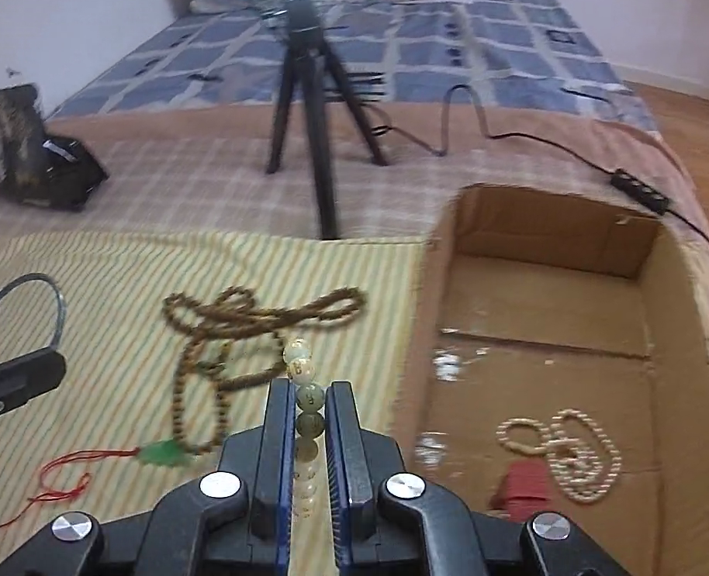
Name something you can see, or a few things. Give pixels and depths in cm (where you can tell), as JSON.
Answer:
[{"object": "green pendant", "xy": [162, 453], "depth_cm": 26.0}, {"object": "brown bead necklace", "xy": [220, 341]}, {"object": "bangle", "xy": [57, 310]}, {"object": "red strap", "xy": [527, 484], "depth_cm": 18.8}, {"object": "cardboard box", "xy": [686, 349], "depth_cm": 24.1}, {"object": "cream bead bracelet", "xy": [303, 370]}]

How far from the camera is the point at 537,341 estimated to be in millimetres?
300

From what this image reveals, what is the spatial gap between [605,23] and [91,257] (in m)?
1.689

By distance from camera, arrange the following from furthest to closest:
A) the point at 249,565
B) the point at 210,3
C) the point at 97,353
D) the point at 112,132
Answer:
the point at 210,3 > the point at 112,132 > the point at 97,353 > the point at 249,565

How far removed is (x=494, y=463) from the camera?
9.77 inches

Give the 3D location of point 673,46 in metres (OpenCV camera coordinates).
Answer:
(1.181, -0.832, 1.269)

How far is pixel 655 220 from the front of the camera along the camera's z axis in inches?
11.44

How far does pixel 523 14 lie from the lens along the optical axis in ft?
3.067

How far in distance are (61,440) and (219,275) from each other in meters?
0.175

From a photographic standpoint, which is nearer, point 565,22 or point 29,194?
point 29,194

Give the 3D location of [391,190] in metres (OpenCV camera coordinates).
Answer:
(0.035, -0.090, 0.434)

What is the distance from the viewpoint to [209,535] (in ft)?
0.214

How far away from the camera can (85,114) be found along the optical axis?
0.660 meters

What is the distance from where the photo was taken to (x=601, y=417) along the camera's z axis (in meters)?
0.260

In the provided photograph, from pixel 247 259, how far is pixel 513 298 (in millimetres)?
205

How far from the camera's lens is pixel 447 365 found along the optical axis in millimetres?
295

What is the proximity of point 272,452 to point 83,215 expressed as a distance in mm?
454

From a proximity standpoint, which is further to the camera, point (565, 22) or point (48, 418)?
point (565, 22)
